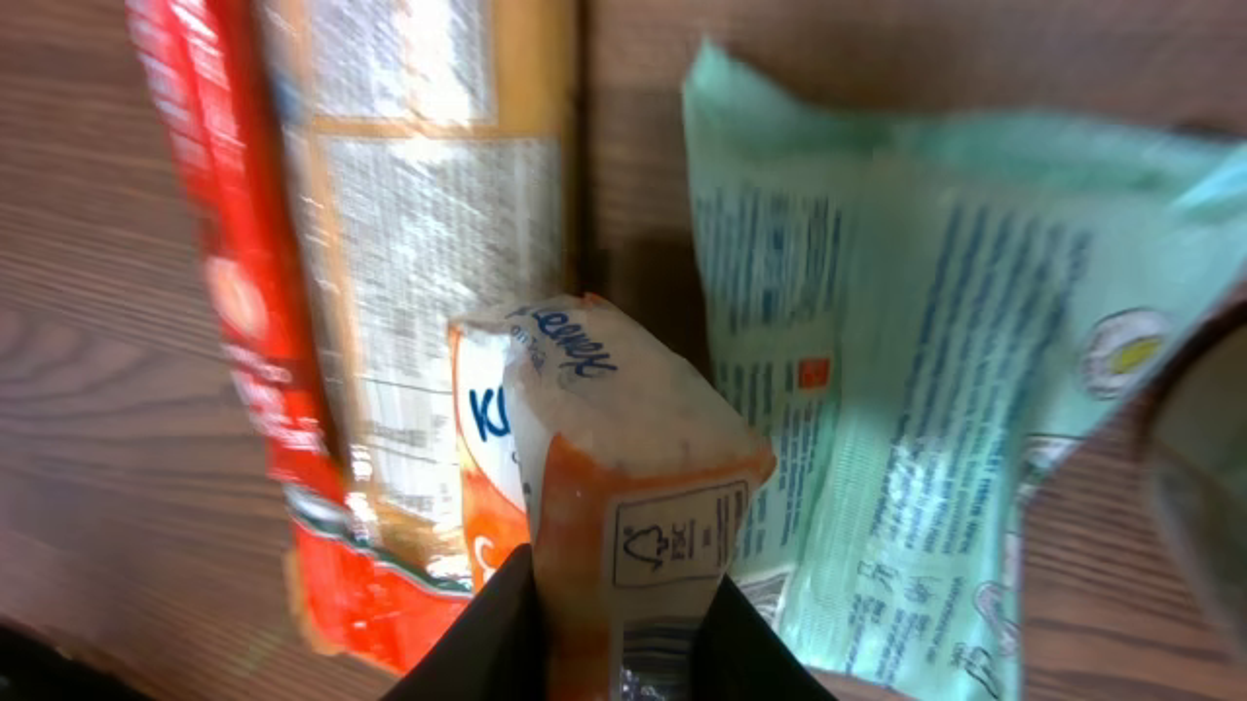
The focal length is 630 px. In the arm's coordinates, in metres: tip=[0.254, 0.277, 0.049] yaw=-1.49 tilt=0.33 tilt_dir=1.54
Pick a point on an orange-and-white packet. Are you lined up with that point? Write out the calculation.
Orange-and-white packet: pixel (620, 565)
Spot straight below the gripper: (698, 411)
Gap right in the image ≈ 0.009 m (as if seen from straight overhead; perspective puts the point's pixel left of the landing spot)
Gap up in the image ≈ 0.026 m (as if seen from straight overhead; perspective puts the point's pixel below the landing spot)
Image right, in the arm's axes = (cos(yaw), sin(yaw)) = (cos(-1.49), sin(-1.49)) = (0.081, -0.997)
Image up, in the arm's axes = (-sin(yaw), cos(yaw)) = (0.997, 0.081)
Move = gap right × image right + gap up × image up = 0.009 × (0.081, -0.997) + 0.026 × (0.997, 0.081) = (0.027, -0.007) m
Target = tip + move = (0.254, 0.277) + (0.027, -0.007) = (0.281, 0.270) m
Length of the move = √(0.027² + (-0.007)²) = 0.028 m
Lined up (within 0.02 m)? 0.028 ≥ 0.02, so no
